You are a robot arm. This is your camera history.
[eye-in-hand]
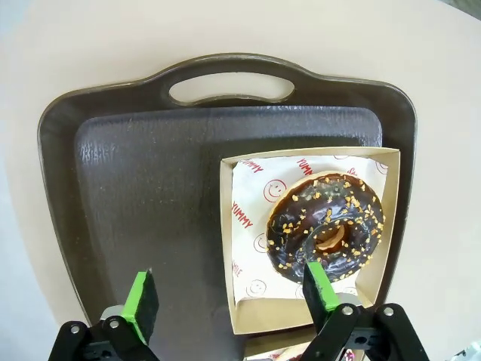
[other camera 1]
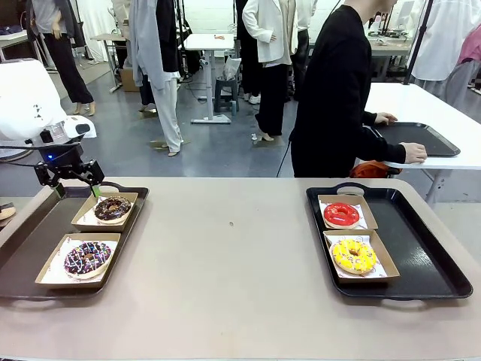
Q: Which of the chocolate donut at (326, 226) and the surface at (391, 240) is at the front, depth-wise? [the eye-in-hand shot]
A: The chocolate donut at (326, 226)
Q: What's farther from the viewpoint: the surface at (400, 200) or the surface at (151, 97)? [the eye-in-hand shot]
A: The surface at (400, 200)
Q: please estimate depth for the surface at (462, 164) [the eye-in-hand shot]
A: Approximately 0.226 m
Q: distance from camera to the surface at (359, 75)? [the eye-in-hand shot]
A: Approximately 0.195 m
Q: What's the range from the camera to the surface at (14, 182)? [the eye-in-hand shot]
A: Approximately 0.188 m
